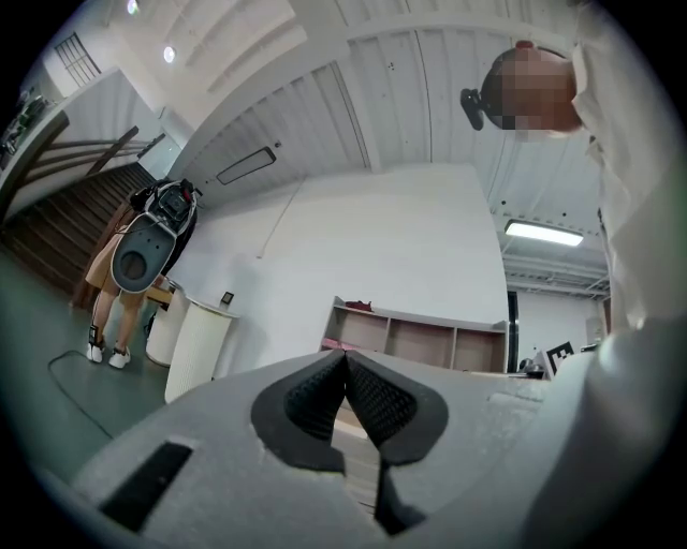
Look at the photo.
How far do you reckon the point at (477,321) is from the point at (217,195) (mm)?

Roughly 4417 mm

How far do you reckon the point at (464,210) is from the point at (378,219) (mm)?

Roughly 686 mm

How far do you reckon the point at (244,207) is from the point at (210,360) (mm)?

Roughly 2408 mm

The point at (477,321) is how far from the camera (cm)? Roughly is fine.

Roughly 71 cm

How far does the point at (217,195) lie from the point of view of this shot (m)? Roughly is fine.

Roughly 2.75 m

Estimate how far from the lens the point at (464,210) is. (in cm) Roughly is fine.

Roughly 104 cm

